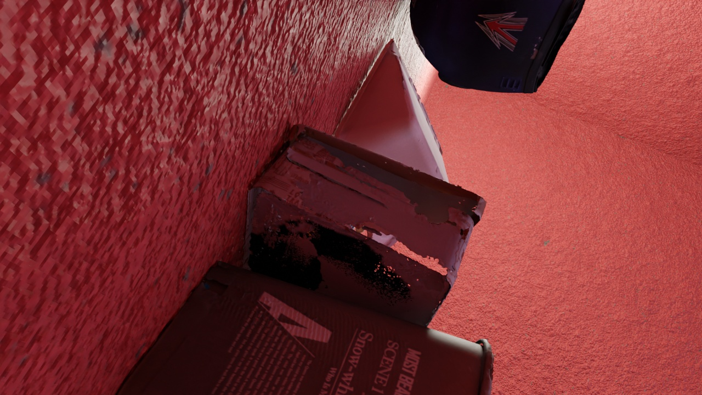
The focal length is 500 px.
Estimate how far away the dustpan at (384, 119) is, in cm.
72.9
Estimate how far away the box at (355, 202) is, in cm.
45.9
